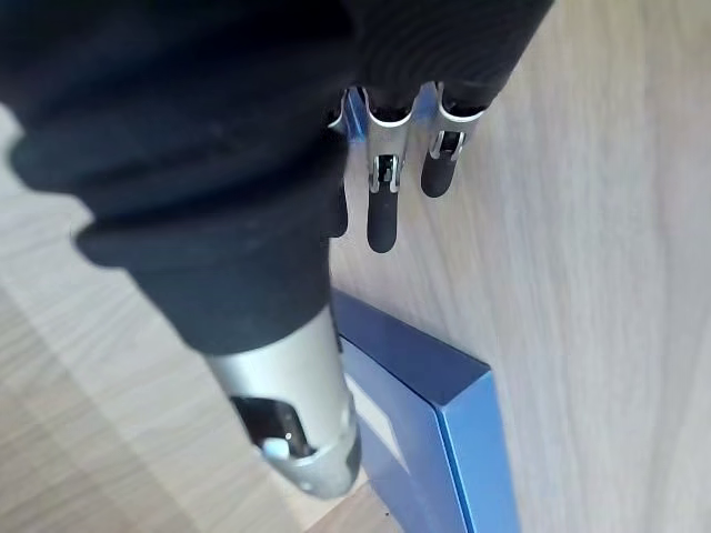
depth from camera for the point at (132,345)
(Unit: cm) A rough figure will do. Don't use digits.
thirty-one centimetres
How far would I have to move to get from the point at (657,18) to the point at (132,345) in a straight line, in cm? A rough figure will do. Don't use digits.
thirty-seven centimetres
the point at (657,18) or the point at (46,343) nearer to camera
the point at (657,18)
